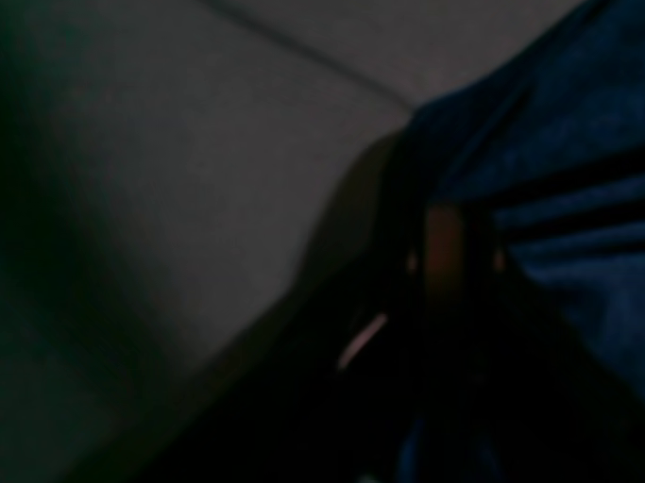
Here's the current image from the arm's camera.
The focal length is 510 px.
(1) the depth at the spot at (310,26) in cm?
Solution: 11.4 centimetres
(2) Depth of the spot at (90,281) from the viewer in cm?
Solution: 11.0 centimetres
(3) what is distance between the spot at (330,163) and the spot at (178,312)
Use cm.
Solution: 4.4 centimetres
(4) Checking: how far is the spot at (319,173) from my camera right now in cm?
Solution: 11.5 centimetres
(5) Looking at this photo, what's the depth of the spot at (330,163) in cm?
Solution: 11.5 centimetres
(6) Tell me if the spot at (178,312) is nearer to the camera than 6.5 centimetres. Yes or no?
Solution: no
